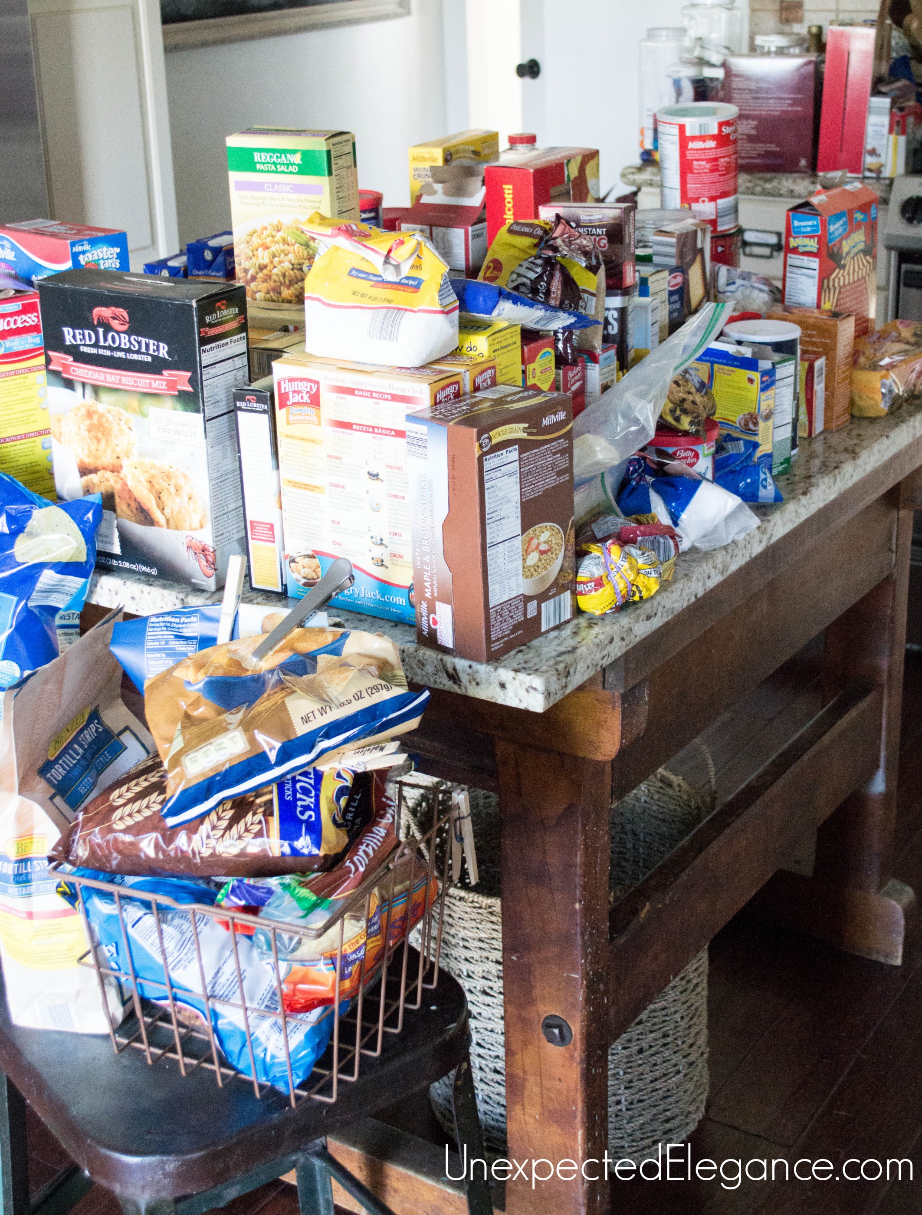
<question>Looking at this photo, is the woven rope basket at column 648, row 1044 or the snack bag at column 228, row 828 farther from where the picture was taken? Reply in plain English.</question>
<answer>I'd go with the woven rope basket.</answer>
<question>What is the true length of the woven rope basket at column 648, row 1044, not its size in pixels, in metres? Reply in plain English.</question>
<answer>I make the woven rope basket at column 648, row 1044 about 0.43 m.</answer>
